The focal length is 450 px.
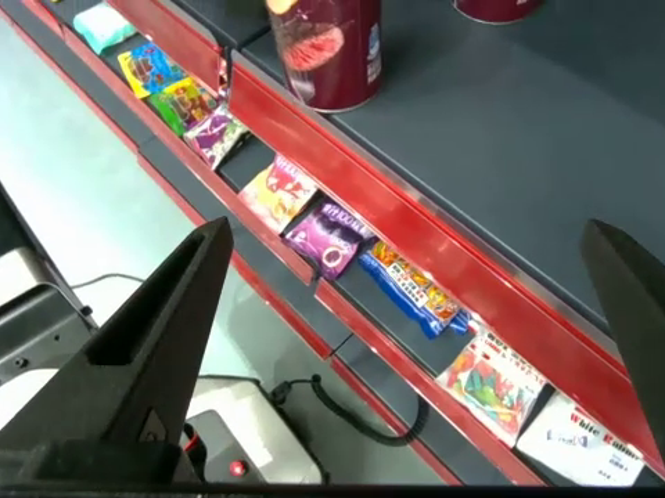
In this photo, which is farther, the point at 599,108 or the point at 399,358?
the point at 399,358

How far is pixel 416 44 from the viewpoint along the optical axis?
31.8cm

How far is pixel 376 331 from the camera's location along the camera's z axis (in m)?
0.653

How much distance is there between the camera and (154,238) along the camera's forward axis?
144.0 cm

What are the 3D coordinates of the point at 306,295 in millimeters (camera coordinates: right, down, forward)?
(-60, 113, 1111)

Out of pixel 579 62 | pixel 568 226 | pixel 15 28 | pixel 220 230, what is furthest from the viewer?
pixel 15 28

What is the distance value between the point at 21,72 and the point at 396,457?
1.921m

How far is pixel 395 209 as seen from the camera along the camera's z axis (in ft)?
0.884

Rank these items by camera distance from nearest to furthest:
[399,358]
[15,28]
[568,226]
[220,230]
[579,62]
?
[220,230] < [568,226] < [579,62] < [399,358] < [15,28]

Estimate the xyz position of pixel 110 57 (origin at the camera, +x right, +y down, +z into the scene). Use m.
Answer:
(-0.438, -0.381, 0.941)

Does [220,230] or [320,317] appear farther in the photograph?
[320,317]

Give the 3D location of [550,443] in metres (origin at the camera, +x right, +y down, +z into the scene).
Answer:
(0.270, 0.242, 0.544)

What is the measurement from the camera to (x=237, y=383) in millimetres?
940

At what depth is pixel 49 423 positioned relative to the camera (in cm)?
6.9

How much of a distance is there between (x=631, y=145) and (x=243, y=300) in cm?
105.4

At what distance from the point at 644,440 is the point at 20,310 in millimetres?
473

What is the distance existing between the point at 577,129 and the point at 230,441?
0.837 metres

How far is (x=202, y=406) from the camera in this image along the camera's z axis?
37.12 inches

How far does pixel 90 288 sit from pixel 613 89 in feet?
4.726

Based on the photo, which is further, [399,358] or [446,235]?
[399,358]

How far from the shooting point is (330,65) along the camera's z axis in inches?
9.95

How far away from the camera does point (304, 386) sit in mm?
1104

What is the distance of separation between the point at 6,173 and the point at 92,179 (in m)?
0.297
